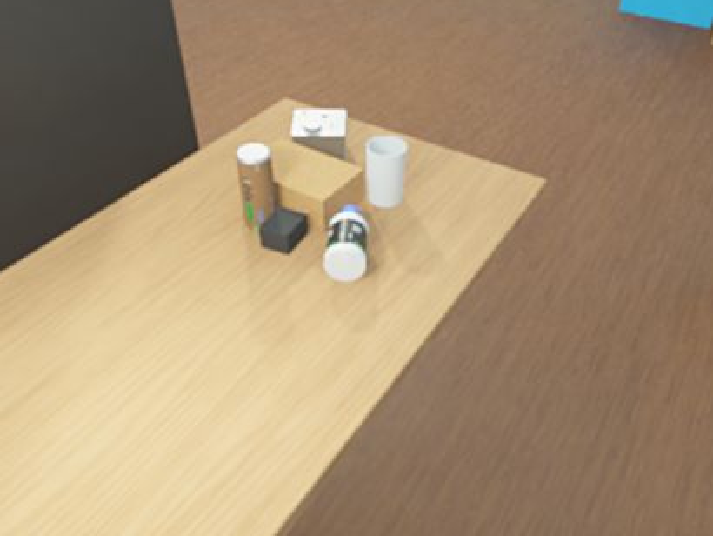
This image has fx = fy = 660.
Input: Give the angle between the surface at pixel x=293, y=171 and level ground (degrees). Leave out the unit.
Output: 0
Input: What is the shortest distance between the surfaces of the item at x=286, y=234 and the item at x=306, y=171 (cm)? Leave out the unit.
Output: 1.4
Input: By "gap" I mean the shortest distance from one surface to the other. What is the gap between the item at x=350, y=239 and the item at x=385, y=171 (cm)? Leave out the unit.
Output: 7.0
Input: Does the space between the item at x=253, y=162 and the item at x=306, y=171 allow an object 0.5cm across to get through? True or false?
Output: True
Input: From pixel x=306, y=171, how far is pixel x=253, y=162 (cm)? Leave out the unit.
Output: 12.9
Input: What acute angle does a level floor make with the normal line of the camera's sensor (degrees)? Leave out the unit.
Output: 40
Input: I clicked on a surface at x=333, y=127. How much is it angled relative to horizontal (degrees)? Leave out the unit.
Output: 2
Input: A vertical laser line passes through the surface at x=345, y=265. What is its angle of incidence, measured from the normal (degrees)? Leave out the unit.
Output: 90
